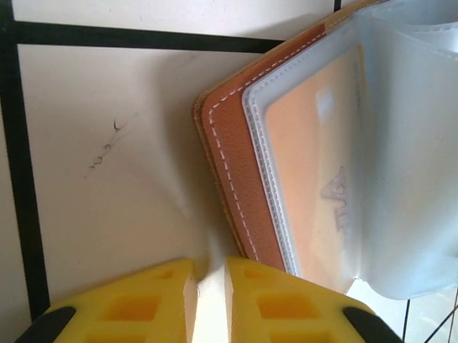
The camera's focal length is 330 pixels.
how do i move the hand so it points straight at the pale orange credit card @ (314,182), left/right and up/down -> right by 3.0 centimetres / up by 2.2 centimetres
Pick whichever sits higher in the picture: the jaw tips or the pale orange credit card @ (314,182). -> the pale orange credit card @ (314,182)
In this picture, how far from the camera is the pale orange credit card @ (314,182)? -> roughly 9.4 centimetres
